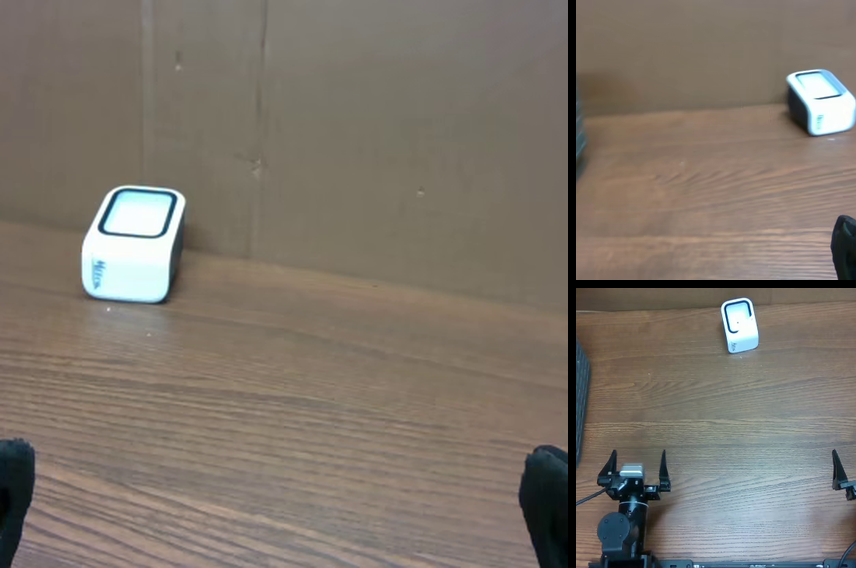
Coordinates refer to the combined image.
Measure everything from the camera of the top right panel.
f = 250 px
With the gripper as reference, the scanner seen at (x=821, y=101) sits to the right.
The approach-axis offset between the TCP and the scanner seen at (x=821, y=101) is 359 millimeters.
